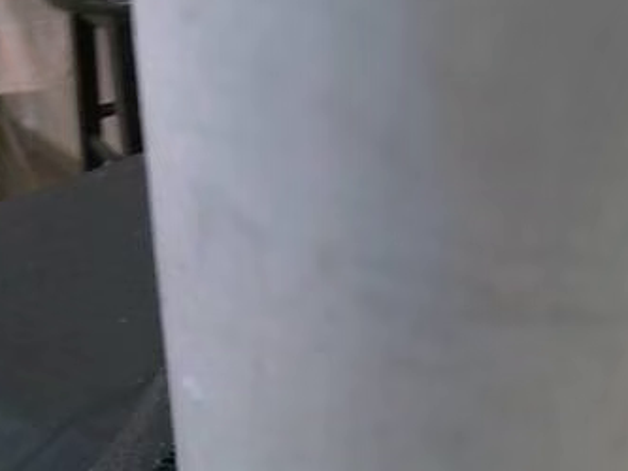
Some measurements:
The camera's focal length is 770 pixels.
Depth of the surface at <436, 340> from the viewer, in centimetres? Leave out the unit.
5
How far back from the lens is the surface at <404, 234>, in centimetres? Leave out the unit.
5
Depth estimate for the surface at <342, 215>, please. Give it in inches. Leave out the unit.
2
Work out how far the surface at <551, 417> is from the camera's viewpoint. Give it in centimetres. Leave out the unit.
5
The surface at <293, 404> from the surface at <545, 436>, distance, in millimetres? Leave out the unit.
18
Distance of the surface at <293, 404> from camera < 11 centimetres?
Yes
